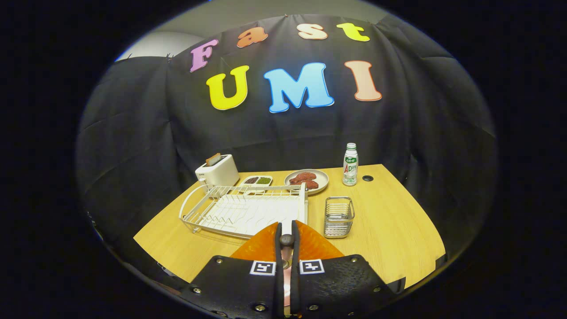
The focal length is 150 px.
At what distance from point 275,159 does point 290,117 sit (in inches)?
10.77

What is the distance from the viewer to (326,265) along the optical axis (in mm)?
62

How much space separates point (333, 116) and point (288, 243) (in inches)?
27.12

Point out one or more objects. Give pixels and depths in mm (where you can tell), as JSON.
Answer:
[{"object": "spoon", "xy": [286, 239], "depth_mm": 102}, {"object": "wire basket", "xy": [339, 217]}, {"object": "white toaster", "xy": [217, 170], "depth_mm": 566}, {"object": "small two-part dish", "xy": [257, 180], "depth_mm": 688}, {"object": "small bottle", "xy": [350, 165], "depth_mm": 511}, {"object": "wooden table", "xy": [390, 212], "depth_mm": 351}]

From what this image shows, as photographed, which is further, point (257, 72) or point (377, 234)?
point (257, 72)

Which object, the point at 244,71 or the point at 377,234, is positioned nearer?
the point at 377,234

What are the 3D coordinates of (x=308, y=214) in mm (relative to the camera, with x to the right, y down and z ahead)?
(65, 177, 433)

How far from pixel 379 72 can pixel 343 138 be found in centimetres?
49.7

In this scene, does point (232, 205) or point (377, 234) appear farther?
point (232, 205)

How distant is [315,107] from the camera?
2.131 feet

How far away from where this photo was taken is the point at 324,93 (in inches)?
24.06

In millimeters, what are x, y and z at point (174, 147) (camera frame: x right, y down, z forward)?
(-820, -150, 810)

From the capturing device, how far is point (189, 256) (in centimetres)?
26.2

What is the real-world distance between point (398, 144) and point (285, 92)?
696 millimetres

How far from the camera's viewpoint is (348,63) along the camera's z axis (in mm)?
509

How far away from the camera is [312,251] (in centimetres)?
8.3

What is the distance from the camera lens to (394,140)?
0.636 meters

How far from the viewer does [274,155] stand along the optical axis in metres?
0.791
